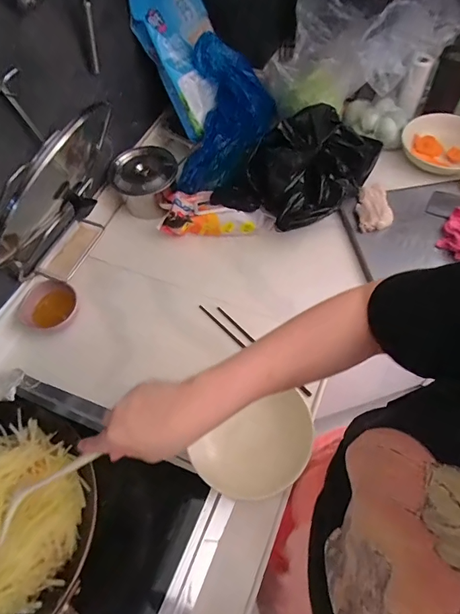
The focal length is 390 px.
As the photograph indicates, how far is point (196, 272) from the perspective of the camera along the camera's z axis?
0.832 m

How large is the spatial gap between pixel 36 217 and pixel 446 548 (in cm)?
78.2

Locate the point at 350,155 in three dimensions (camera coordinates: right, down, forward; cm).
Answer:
(26.0, -32.7, 84.5)

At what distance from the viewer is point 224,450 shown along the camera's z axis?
0.622 m

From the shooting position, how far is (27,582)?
19.26 inches

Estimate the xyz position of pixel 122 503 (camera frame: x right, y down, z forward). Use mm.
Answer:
(-195, 354, 707)

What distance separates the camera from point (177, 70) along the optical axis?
88.6cm

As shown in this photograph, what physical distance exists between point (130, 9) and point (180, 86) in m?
0.169

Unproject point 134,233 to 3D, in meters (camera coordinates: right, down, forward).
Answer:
(-0.210, -0.162, 0.859)

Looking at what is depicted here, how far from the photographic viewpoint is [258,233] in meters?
0.852

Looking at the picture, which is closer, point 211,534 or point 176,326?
point 211,534

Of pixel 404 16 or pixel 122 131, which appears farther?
pixel 122 131

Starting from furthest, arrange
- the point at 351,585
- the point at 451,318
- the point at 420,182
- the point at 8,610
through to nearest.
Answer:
the point at 420,182, the point at 8,610, the point at 451,318, the point at 351,585

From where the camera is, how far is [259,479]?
2.028ft

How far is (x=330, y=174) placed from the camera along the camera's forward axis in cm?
80.7

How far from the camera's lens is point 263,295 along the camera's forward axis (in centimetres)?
79.7

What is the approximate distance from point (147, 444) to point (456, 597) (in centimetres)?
26.2

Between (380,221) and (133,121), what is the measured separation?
25.74 inches

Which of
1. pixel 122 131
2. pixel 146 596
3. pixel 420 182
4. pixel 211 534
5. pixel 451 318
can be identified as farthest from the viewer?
pixel 122 131

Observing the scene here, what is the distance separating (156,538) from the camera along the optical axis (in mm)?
705

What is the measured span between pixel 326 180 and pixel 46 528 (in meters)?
0.762

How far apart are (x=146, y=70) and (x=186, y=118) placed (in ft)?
0.437

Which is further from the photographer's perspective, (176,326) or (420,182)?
(420,182)
